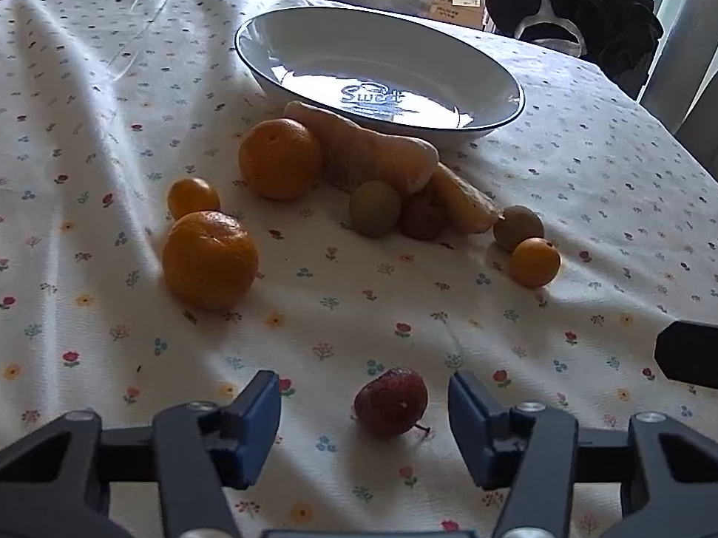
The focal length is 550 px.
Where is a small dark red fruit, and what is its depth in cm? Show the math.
Pixel: (392, 404)
Opposite edges: (361, 424), (424, 383)
Apparent size = √((424 − 361)² + (424 − 383)²) = 75 px
True size ≈ 2.7 cm
Depth = focal length × true size ÷ apparent size = 550 × 2.7 ÷ 75 = 19.8 cm
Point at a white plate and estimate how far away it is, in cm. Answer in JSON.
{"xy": [392, 74], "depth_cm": 43.0}
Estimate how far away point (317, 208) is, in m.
0.29
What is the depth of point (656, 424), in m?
0.09
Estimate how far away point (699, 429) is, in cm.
22.4
